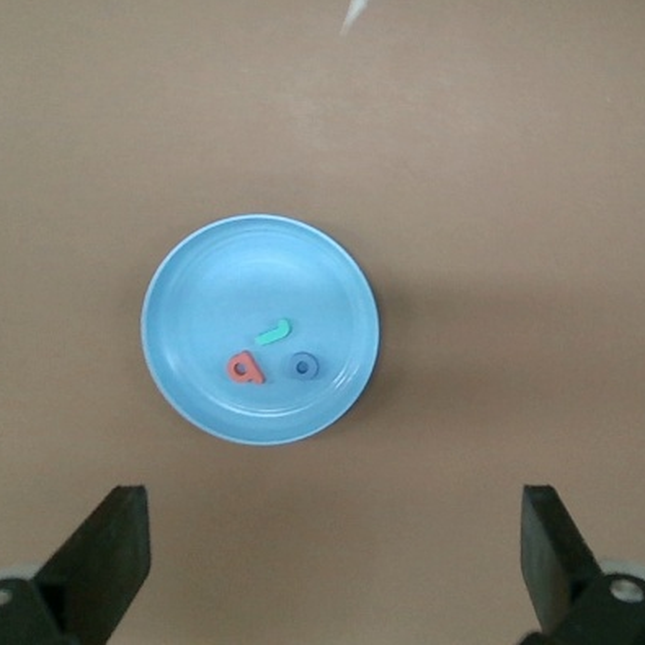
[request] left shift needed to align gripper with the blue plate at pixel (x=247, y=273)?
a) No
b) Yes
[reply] b
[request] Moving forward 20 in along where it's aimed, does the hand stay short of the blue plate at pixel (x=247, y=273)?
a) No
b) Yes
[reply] a
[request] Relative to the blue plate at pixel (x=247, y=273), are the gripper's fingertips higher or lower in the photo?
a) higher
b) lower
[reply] b
